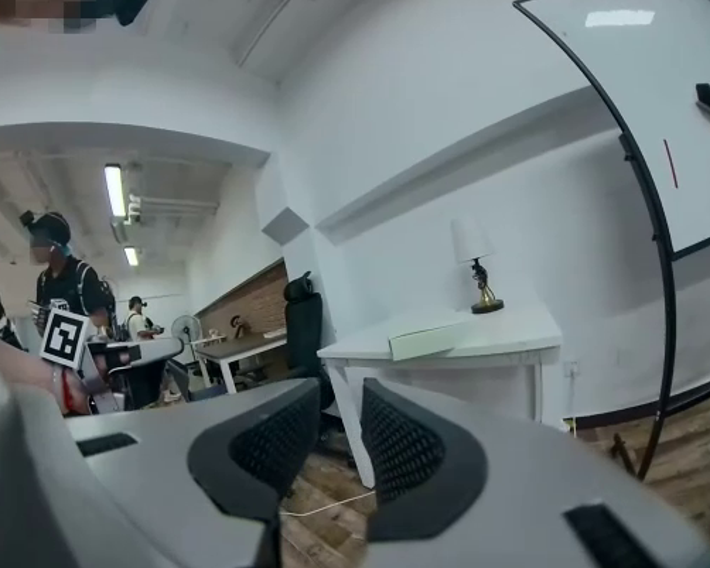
From the lens, point [485, 110] is about 71.0 cm away.
From the lens, point [173, 182] is about 248.9 cm away.
From the lens, point [341, 206] is about 129.0 cm away.
